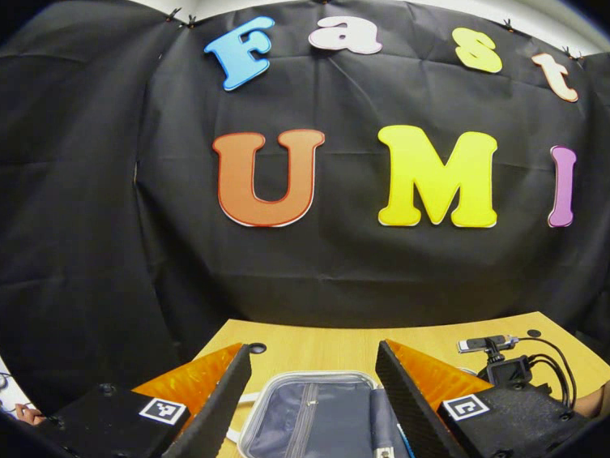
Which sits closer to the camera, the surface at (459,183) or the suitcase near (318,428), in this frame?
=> suitcase near (318,428)
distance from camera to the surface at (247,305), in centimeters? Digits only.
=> 71.7
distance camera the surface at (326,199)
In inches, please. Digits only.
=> 25.3
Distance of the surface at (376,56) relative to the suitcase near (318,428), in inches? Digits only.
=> 39.1
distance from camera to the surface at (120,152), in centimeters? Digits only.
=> 59.7
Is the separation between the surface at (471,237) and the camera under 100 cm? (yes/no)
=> Yes
